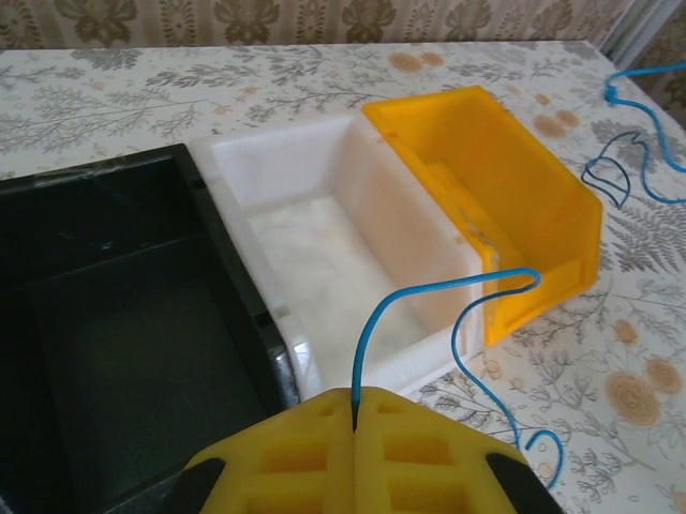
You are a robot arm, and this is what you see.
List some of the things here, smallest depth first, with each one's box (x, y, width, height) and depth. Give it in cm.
- black plastic tray: [0, 146, 298, 368]; 25.1 cm
- white plastic bin: [190, 114, 292, 285]; 33.0 cm
- yellow plastic bin: [363, 87, 239, 258]; 34.2 cm

